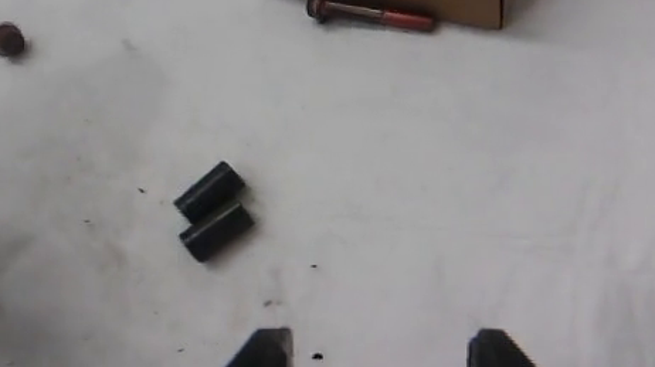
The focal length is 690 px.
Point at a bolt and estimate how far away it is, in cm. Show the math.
Location: (322, 7)
Edge pixels: (306, 3), (426, 31)
Size in pixels = √((426 − 306)² + (31 − 3)²) = 123 px
True size ≈ 7.1 cm
Distance = focal length × true size / size in pixels = 690 × 7.1 / 123 = 39.8 cm
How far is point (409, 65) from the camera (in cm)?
38.5
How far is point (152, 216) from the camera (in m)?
0.37
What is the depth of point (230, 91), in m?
0.40
